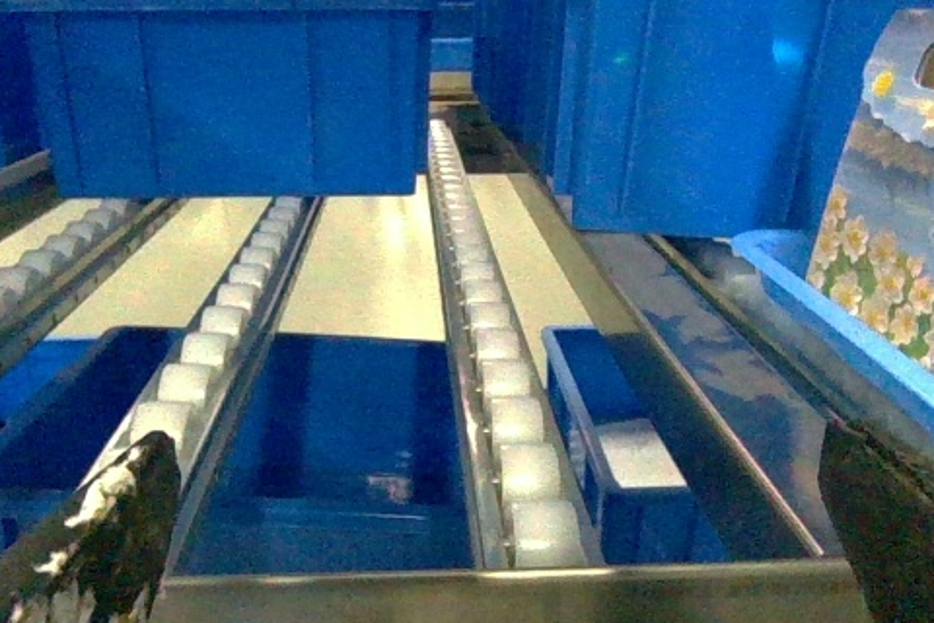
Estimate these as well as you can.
**Looking at this photo, what's the depth of the flower gift bag?**
304 mm

**Is the flower gift bag sitting left or right of the fingertips?**
right

